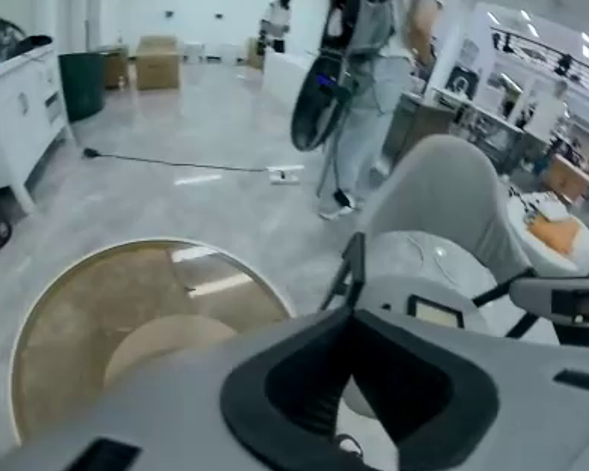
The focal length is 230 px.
Q: Give the depth of point [476, 44] relative to the camera. Measure in centimetres. Number only.
A: 252.1
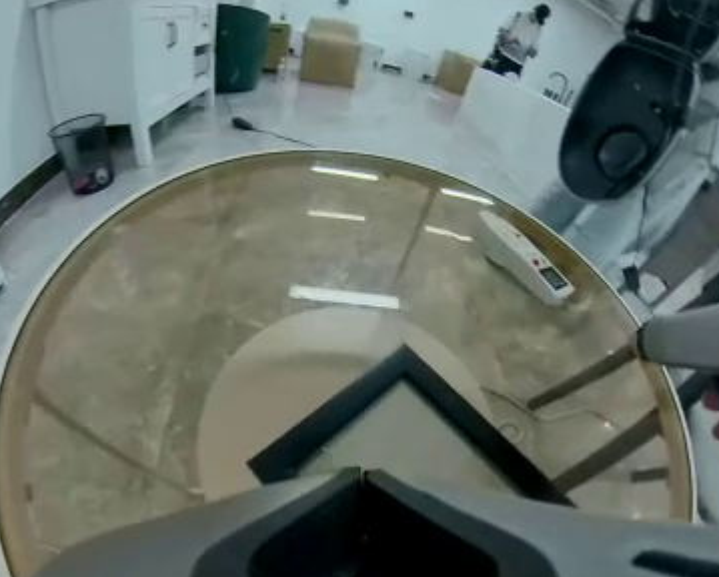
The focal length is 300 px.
Q: Give the depth of point [479, 203] relative to the camera. Measure in centimetres. Number only.
A: 43.3
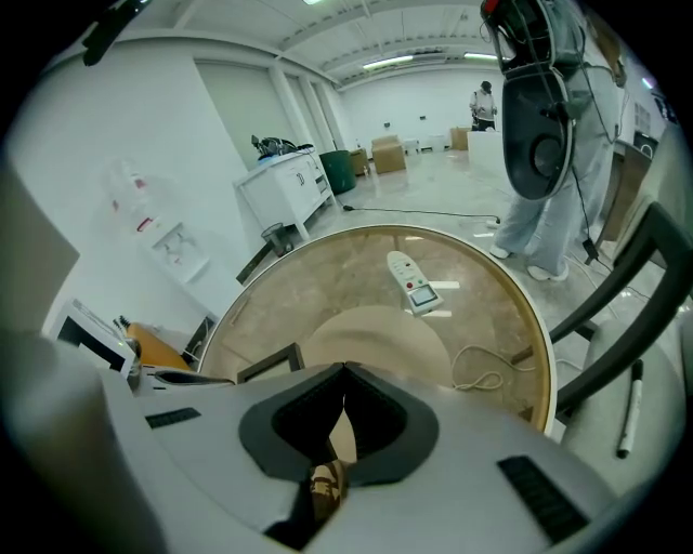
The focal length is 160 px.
Q: Give the depth of point [377, 177] relative to the camera. Measure in centimetres. Number only.
A: 255.9
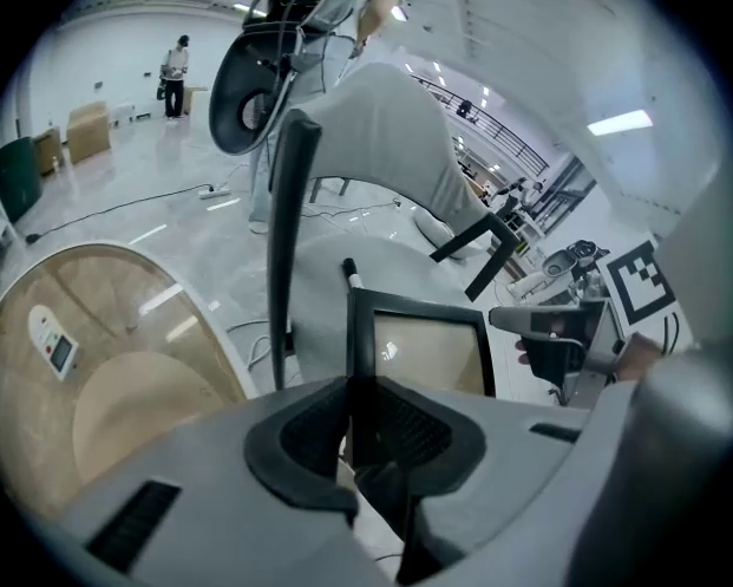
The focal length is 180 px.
Q: Give the depth of point [354, 132] relative to the camera. Measure in centimetres. Number only.
A: 26.8
